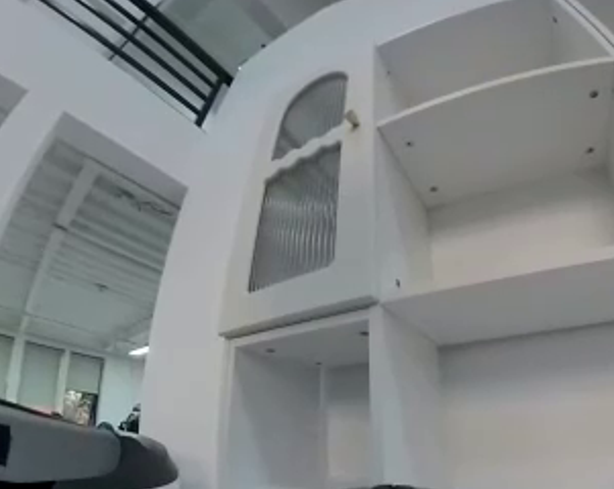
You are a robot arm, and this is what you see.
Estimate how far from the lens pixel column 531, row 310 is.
Approx. 33.1 centimeters.
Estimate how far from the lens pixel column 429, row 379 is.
Approx. 41.9 centimeters.
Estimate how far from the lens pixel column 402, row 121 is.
Approx. 51.2 centimeters.
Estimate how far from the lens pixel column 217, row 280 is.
Approx. 116.4 centimeters.
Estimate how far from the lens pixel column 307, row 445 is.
Approx. 53.0 centimeters.
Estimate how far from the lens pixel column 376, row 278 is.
Approx. 36.3 centimeters.
